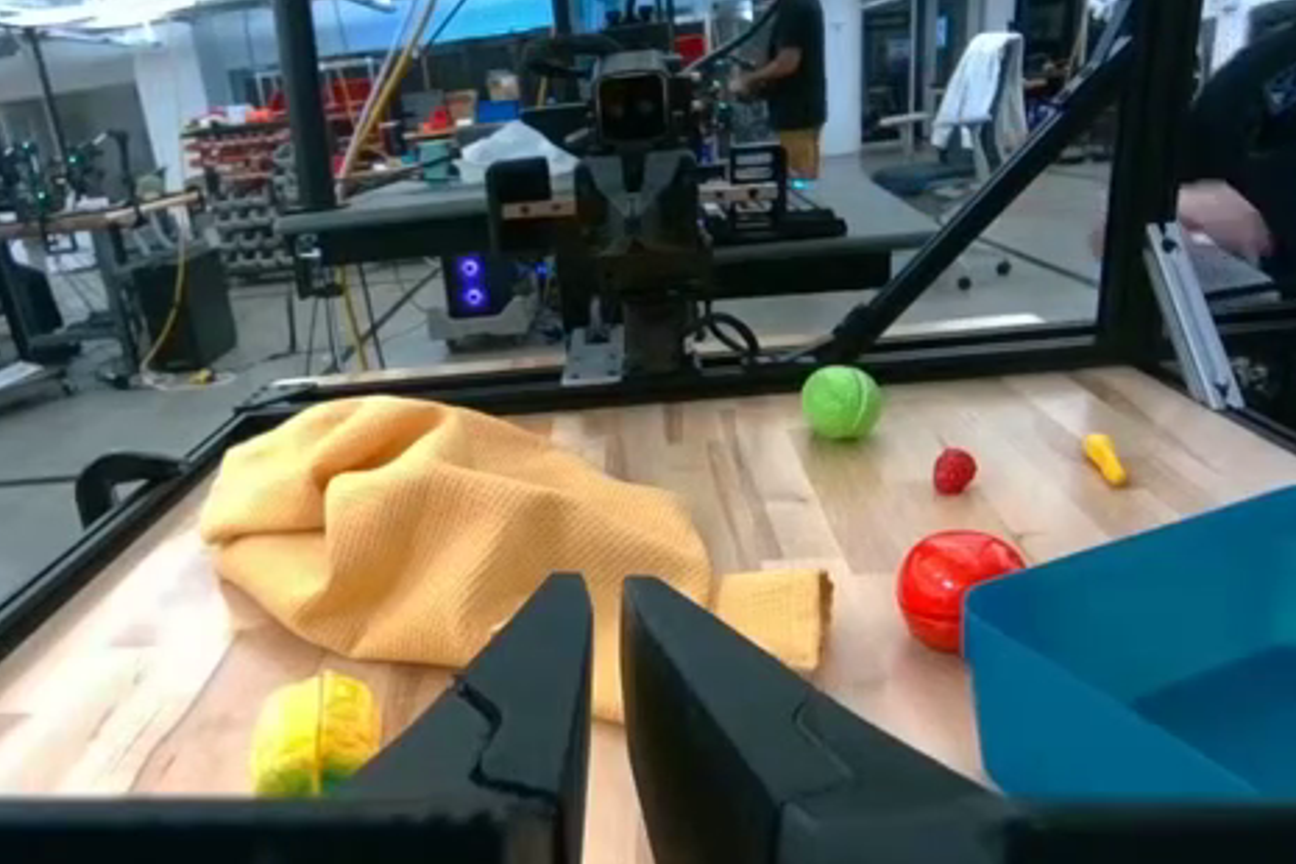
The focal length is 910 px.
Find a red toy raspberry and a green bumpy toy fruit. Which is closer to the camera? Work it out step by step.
Red toy raspberry: pixel (954, 469), depth ~ 52.6 cm
Green bumpy toy fruit: pixel (843, 399), depth ~ 61.3 cm
Depths: 52.6 < 61.3
Answer: red toy raspberry
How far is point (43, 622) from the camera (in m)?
0.510
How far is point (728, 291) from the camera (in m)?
1.027
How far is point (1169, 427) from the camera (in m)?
0.586
